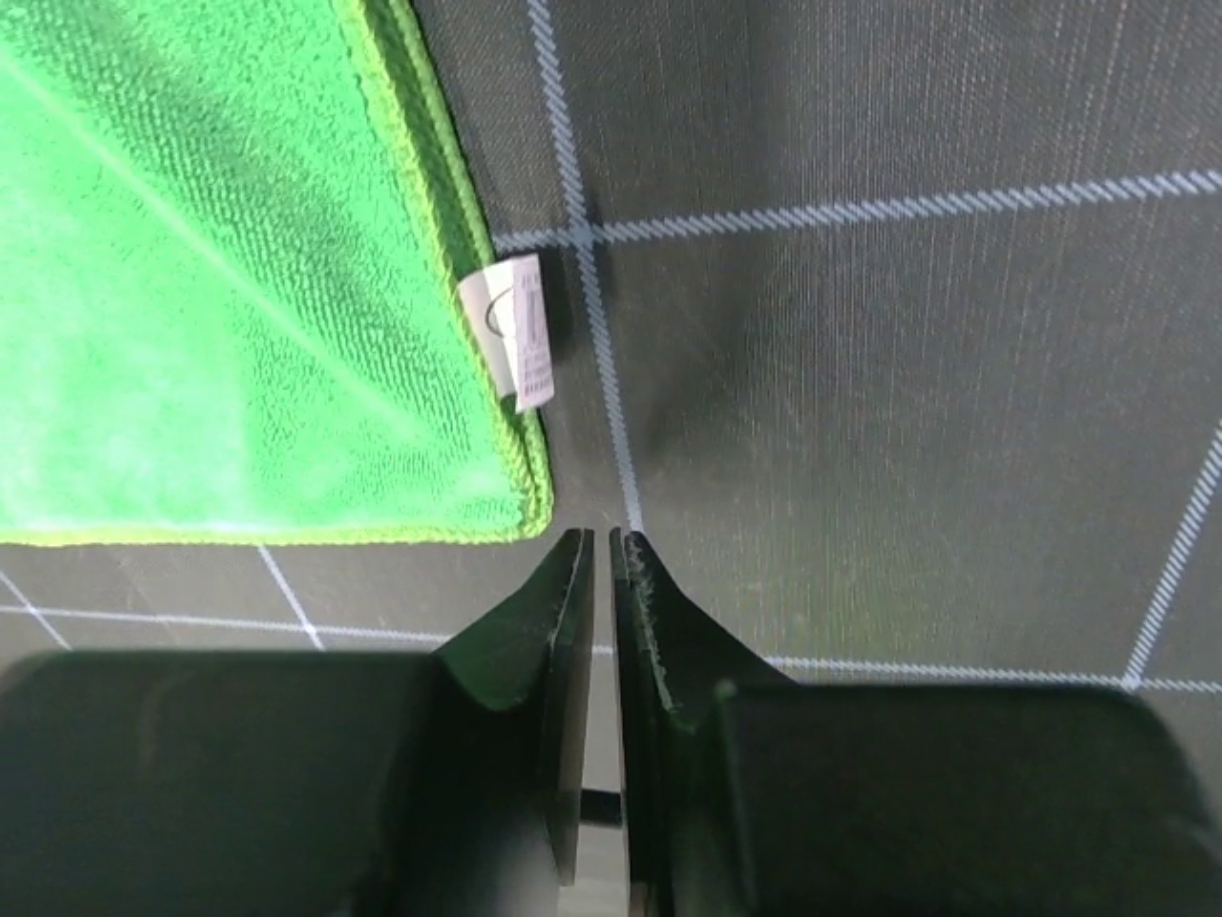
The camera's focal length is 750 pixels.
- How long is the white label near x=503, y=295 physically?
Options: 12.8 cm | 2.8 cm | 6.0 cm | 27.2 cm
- 2.8 cm
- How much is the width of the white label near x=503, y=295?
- 1.2 cm
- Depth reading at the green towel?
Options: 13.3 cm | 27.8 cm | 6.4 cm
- 13.3 cm
